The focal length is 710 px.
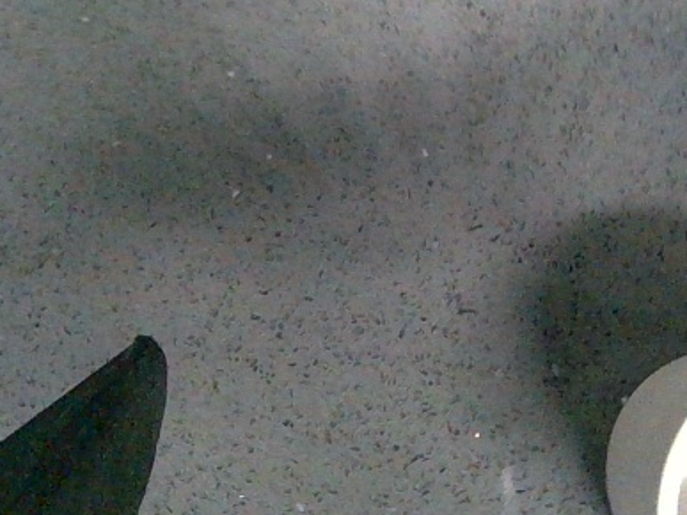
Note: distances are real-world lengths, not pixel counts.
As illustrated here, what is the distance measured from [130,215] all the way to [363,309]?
0.106 meters

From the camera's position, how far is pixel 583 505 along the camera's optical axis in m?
0.246

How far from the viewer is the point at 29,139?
31.5 cm

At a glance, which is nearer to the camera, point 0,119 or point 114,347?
point 114,347

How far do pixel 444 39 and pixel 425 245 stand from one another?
0.089 meters

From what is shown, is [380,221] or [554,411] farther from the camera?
[380,221]

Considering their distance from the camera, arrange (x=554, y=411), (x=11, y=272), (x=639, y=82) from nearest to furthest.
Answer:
(x=554, y=411) → (x=639, y=82) → (x=11, y=272)

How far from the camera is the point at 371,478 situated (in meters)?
0.259

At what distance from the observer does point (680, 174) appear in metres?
0.264

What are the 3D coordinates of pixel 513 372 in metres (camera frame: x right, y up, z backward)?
(0.063, -0.042, -0.259)

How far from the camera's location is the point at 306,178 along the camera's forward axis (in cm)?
28.8

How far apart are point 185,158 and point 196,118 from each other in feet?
0.062

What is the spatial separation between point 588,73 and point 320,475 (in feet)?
0.615

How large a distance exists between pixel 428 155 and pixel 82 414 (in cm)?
21.6

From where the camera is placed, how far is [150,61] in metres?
0.314

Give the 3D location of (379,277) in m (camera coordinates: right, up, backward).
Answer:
(0.014, -0.008, -0.274)

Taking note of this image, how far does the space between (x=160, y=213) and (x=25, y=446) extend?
0.734 ft

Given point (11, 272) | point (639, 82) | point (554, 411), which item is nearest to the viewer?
point (554, 411)

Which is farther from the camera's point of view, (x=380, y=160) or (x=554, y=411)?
(x=380, y=160)

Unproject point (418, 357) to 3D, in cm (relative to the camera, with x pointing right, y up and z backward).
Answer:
(2.8, -3.7, -26.6)

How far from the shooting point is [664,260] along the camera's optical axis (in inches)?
10.14

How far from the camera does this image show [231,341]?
0.913 feet

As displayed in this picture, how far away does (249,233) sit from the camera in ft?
0.943
